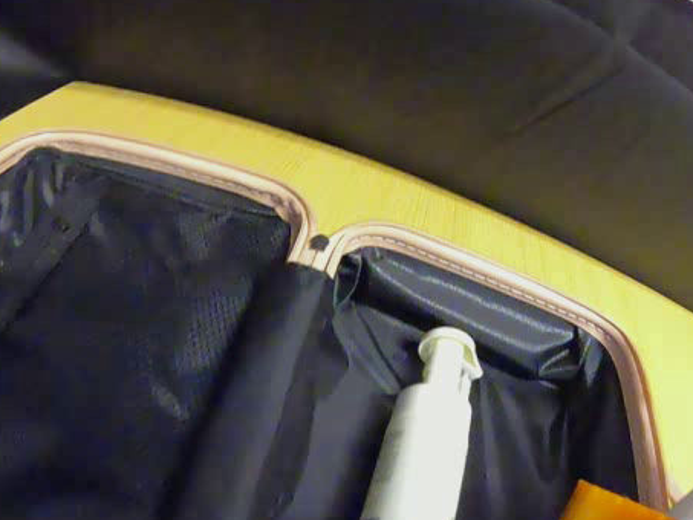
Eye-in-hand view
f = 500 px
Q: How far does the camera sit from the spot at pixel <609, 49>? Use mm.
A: 303
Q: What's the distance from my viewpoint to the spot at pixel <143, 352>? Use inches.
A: 8.5
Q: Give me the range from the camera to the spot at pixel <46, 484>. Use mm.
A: 159
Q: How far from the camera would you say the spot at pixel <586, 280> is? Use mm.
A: 486
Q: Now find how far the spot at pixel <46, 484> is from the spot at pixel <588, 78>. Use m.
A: 0.441
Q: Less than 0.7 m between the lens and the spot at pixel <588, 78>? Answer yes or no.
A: Yes.
